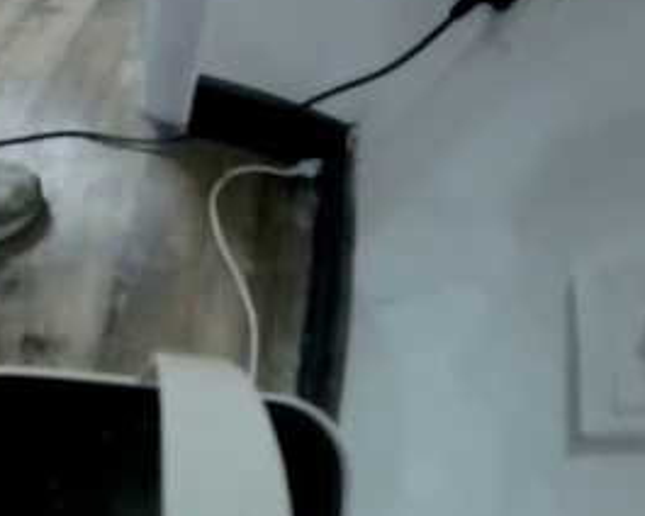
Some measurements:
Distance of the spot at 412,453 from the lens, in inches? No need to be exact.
It's about 10 in away.
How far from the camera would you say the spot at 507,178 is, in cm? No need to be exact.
Looks like 27 cm.
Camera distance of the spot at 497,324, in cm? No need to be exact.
23 cm or so.
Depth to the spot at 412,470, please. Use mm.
I'd say 235 mm.
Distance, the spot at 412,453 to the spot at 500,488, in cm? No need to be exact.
It comes to 8 cm.
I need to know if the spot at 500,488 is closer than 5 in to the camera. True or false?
False.
